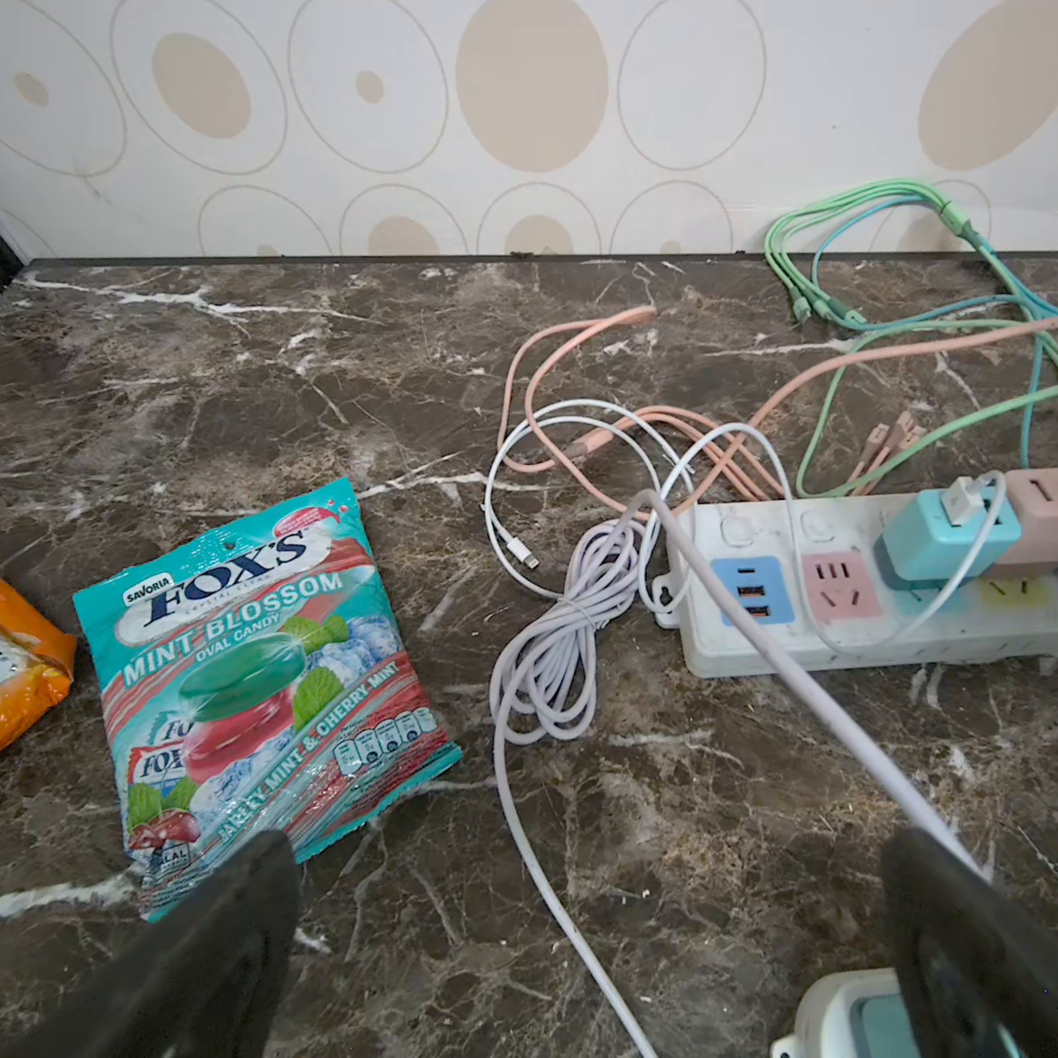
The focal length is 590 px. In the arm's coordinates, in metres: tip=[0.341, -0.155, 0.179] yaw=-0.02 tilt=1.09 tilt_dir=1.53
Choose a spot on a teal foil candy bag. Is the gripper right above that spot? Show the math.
Teal foil candy bag: pixel (273, 725)
Going straight down, the gripper lands at: (562, 936)
Error right in the picture ~ -0.119 m
Error up in the picture ~ 0.068 m
Picture right, in the arm's axes = (cos(yaw), sin(yaw)) = (cos(-0.02), sin(-0.02)) = (1.000, -0.020)
Picture up, in the arm's axes = (-sin(yaw), cos(yaw)) = (0.020, 1.000)
Move = error right * picture right + error up * picture up = -0.119 * (1.000, -0.020) + 0.068 * (0.020, 1.000) = (-0.118, 0.070) m
Goal = tip + move = (0.341, -0.155) + (-0.118, 0.070) = (0.223, -0.085) m
Length of the move = sqrt((-0.118)**2 + 0.070**2) = 0.137 m
Lined up (within 0.02 m)? 0.137 >= 0.02, so no
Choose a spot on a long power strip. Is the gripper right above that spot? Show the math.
Long power strip: pixel (1044, 614)
Going straight down, the gripper lands at: (562, 936)
Error right in the picture ~ 0.223 m
Error up in the picture ~ 0.116 m
Picture right, in the arm's axes = (cos(yaw), sin(yaw)) = (cos(-0.02), sin(-0.02)) = (1.000, -0.020)
Picture up, in the arm's axes = (-sin(yaw), cos(yaw)) = (0.020, 1.000)
Move = error right * picture right + error up * picture up = 0.223 * (1.000, -0.020) + 0.116 * (0.020, 1.000) = (0.225, 0.112) m
Goal = tip + move = (0.341, -0.155) + (0.225, 0.112) = (0.566, -0.043) m
Length of the move = sqrt(0.225**2 + 0.112**2) = 0.251 m
Lined up (within 0.02 m)? 0.251 >= 0.02, so no
